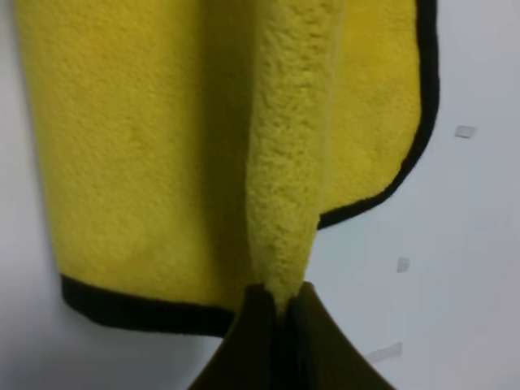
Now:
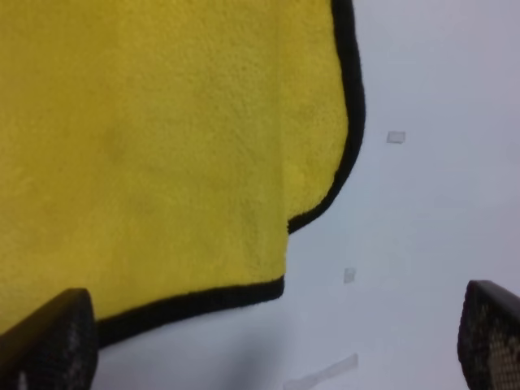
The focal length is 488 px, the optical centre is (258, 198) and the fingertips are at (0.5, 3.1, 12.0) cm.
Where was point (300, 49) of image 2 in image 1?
[381, 36]
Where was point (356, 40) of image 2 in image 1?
[436, 31]
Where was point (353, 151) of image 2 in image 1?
[423, 141]
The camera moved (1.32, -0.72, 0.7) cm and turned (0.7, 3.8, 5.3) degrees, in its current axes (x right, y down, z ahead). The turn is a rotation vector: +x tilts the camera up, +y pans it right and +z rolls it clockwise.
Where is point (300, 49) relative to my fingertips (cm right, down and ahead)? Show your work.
In image 1: (381, 36)
Lens distortion: small
Without the rotation = (381, 36) rotated by (-0.7, -3.8, -5.3) degrees = (332, 36)
Disparity in x = 332 - 300 = 32 px
Pixels from centre = 332 - 258 = 74 px
Depth = (focal length × move right - pixels from centre × move ahead) / disparity = (488 × 1.32 - 74 × 0.7) / 32 = (644.16 - 51.8) / 32 = 592.36 / 32 = 18.5 cm
Right of the camera = (x - centre x) × depth / focal length = (300 - 258) × 18.5 / 488 = 1.6 cm
Down from the camera = (y - centre y) × depth / focal length = (49 - 198) × 18.5 / 488 = -5.6 cm
From the fingertips = (right, down, depth) - fingertips = (1.6, -5.6, 18.5) - (0.5, 3.1, 12.0) = (1.1, -8.7, 6.5) cm
Would the fingertips close on that exact spot? no
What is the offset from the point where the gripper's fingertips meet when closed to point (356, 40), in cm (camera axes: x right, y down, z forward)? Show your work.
In image 1: (436, 31)
Lens distortion: small
Without the rotation = (436, 31) rotated by (-0.7, -3.8, -5.3) degrees = (384, 27)
Disparity in x = 384 - 356 = 28 px
Pixels from centre = 384 - 258 = 126 px
Depth = (focal length × move right - pixels from centre × move ahead) / disparity = (488 × 1.32 - 126 × 0.7) / 28 = (644.16 - 88.2) / 28 = 555.96 / 28 = 19.9 cm
Right of the camera = (x - centre x) × depth / focal length = (356 - 258) × 19.9 / 488 = 4.0 cm
Down from the camera = (y - centre y) × depth / focal length = (40 - 198) × 19.9 / 488 = -6.4 cm
From the fingertips = (right, down, depth) - fingertips = (4.0, -6.4, 19.9) - (0.5, 3.1, 12.0) = (3.5, -9.5, 7.9) cm
Would the fingertips close on that exact spot? no
